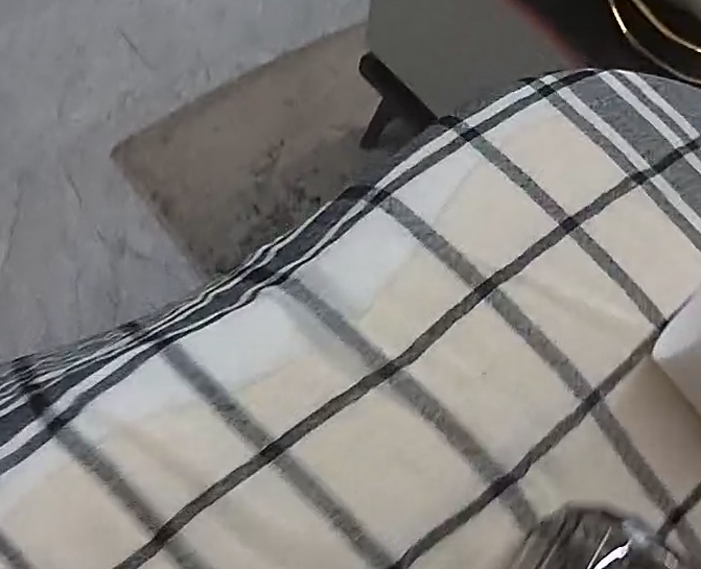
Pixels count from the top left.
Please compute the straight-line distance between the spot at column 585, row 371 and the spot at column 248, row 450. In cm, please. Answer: approx. 13.7cm
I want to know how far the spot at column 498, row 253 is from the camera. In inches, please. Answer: approx. 10.4in
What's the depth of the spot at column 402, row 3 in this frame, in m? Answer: approx. 0.594m
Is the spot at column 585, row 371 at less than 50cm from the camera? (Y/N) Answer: Y
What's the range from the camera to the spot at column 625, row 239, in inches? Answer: approx. 10.7in
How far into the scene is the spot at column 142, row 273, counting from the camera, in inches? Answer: approx. 30.8in
